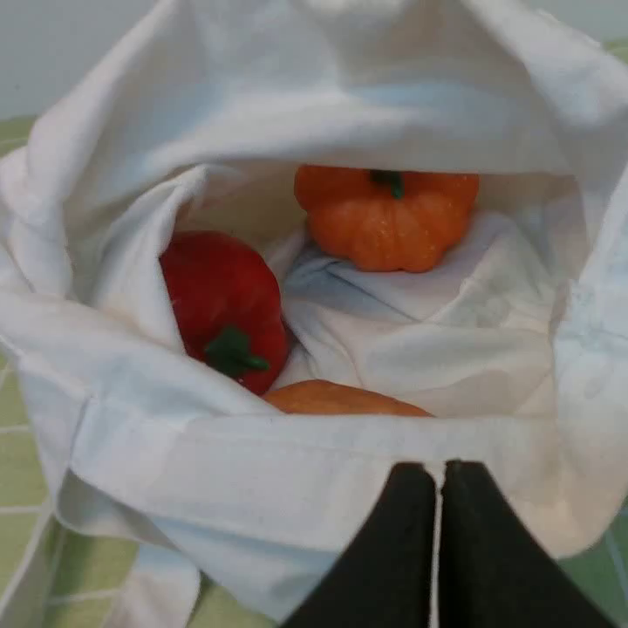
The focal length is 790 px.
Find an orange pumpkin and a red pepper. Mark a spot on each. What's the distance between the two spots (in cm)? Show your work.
Orange pumpkin: at (389, 216), depth ~ 27.3 cm
Red pepper: at (222, 286), depth ~ 25.3 cm
Offset across the image ~ 5.8 cm
Depth offset = 27.3 - 25.3 = 2.0 cm
Straight-line distance = sqrt(offset across the image**2 + depth offset**2) = sqrt(5.8**2 + 2.0**2) = 6.1 cm
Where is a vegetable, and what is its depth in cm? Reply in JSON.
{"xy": [316, 395], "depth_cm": 26.0}
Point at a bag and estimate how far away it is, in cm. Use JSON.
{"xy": [525, 341], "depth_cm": 29.6}
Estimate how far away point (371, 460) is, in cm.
19.3
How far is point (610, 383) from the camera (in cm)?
18.9
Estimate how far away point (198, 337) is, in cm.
25.2
